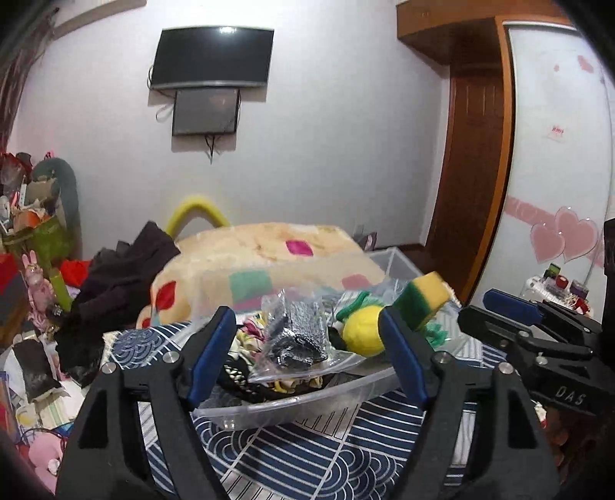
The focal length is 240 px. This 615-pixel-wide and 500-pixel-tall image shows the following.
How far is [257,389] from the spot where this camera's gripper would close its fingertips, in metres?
0.069

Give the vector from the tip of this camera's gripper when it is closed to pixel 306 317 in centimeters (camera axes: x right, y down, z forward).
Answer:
(-0.1, 1.6, 4.1)

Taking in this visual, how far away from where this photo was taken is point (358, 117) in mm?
1537

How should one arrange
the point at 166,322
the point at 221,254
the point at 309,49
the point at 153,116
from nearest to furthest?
the point at 166,322 → the point at 221,254 → the point at 153,116 → the point at 309,49

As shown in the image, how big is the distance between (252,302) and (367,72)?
186.8 cm

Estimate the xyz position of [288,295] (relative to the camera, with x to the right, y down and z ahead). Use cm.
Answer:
(-1.6, 3.8, 19.2)

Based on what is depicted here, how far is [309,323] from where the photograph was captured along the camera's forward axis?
0.546 feet

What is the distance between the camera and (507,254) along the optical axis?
0.968 metres

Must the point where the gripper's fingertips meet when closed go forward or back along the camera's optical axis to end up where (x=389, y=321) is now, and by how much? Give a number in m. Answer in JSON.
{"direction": "back", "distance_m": 0.029}

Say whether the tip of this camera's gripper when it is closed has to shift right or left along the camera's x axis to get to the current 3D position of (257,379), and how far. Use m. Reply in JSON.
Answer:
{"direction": "left", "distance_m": 0.030}

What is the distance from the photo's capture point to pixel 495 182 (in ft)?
4.681

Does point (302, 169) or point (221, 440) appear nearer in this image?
point (221, 440)

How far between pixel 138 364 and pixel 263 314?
17.6cm

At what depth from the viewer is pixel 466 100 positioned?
1496 millimetres

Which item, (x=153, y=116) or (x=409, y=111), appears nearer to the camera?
(x=153, y=116)

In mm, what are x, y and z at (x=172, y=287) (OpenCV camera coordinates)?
(-338, 96, 516)

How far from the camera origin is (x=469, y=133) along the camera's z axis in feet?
5.174

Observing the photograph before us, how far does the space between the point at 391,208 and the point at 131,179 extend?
205.6 cm

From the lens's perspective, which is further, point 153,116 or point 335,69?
point 335,69

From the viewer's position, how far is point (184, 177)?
50.50 inches

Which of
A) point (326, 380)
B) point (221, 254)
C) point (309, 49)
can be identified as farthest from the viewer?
point (309, 49)

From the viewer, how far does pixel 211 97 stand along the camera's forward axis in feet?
3.533

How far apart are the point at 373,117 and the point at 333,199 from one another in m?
0.732

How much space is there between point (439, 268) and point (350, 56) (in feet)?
6.634

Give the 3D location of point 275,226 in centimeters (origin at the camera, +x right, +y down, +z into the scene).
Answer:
(-12.6, -8.7, 91.9)

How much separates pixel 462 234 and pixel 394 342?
2.212 meters

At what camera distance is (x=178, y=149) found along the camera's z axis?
1.193 metres
